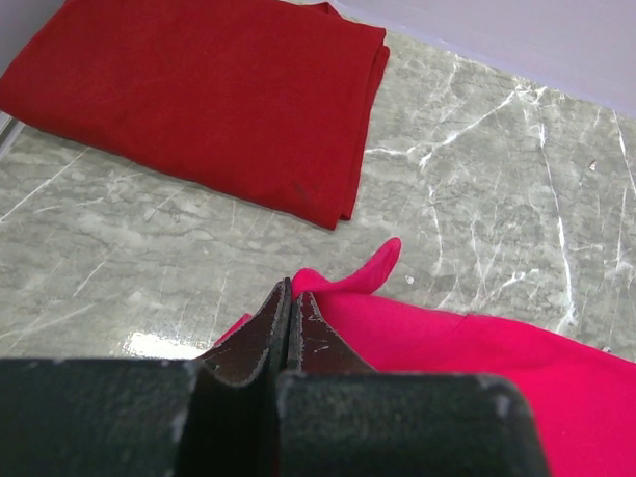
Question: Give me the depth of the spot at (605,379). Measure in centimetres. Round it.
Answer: 32 cm.

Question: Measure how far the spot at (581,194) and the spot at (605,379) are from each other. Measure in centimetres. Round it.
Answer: 18 cm.

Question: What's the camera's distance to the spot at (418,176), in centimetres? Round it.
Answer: 37 cm.

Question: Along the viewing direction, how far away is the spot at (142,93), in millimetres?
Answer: 307 mm.

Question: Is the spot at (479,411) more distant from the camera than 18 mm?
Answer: Yes.

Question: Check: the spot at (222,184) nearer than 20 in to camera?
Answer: Yes.

